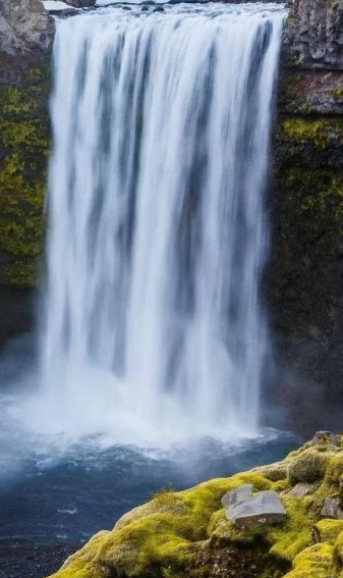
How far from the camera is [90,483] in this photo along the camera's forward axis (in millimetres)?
24798

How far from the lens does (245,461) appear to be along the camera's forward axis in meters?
26.4

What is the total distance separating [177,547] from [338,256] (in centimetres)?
1942

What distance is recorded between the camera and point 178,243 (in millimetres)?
29942

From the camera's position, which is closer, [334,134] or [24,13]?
[334,134]

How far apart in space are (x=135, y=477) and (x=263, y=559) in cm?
1633

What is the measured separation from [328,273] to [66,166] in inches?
427

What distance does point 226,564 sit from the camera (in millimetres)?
9090

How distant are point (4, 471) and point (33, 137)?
496 inches

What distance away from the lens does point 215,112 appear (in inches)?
1087

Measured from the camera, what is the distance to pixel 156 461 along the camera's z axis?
85.5 ft

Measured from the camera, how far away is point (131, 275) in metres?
31.2

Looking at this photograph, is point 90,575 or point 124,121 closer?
point 90,575

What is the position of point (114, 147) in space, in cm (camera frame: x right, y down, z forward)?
(-213, -529, 3015)

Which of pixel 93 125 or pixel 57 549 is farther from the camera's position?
pixel 93 125

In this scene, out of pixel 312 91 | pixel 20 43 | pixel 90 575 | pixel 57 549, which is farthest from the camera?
pixel 20 43

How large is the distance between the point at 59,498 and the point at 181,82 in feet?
46.7

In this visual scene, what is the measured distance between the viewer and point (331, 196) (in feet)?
88.9

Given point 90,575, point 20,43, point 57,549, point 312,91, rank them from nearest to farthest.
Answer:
point 90,575
point 57,549
point 312,91
point 20,43

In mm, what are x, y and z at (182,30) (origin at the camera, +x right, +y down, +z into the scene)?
(392, -9011, 27873)

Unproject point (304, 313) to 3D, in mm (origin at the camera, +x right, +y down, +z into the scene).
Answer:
(4694, 843, 28871)

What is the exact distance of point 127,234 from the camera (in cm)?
3083

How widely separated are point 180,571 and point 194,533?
2.69 feet
